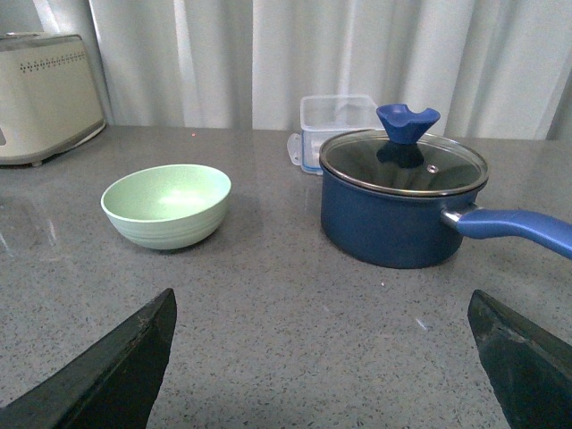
is the spot at pixel (171,81) nearer to camera compared to the dark navy pot at pixel (402,201)
Yes or no? -> No
Can you see the green bowl? Yes or no? -> Yes
From this vantage point, how far off is the spot at pixel (257,231) (mm)? -> 425 mm
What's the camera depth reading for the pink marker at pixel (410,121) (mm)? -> No pink marker in this image
How far back from the lens is the spot at pixel (495,192) (mm)? -> 516 mm
